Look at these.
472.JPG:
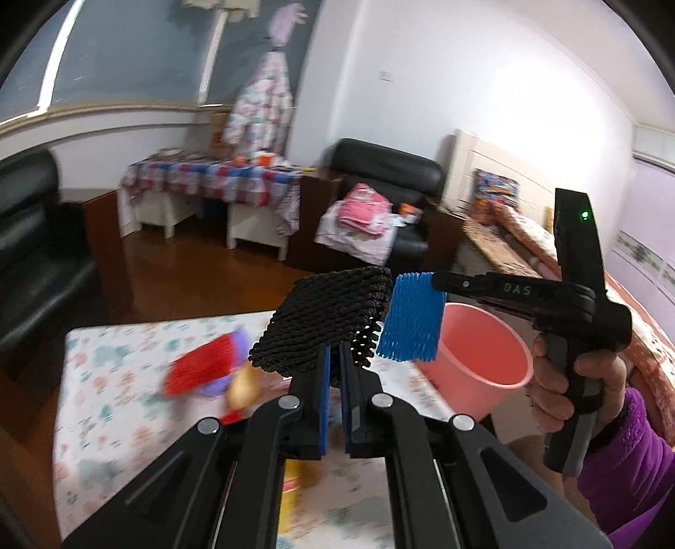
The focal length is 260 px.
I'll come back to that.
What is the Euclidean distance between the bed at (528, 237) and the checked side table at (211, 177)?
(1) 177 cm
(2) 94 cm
1

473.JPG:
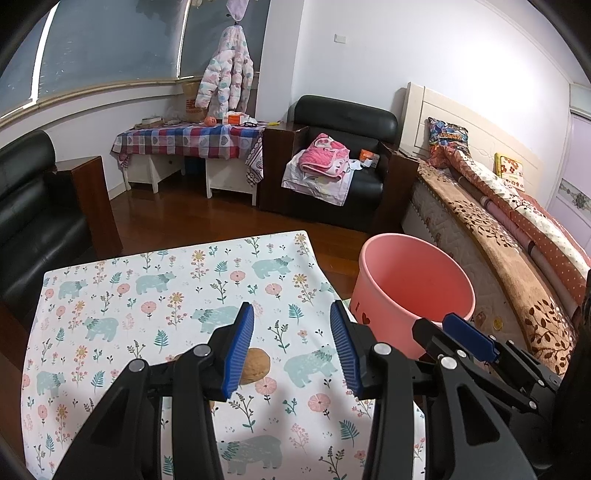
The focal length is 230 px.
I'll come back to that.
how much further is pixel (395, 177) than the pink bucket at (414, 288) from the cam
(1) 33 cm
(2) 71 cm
2

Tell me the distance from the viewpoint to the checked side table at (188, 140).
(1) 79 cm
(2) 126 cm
2

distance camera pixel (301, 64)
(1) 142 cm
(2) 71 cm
1

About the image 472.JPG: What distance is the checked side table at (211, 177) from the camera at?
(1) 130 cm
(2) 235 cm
1

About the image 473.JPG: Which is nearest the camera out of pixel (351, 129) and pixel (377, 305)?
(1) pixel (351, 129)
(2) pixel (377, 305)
2

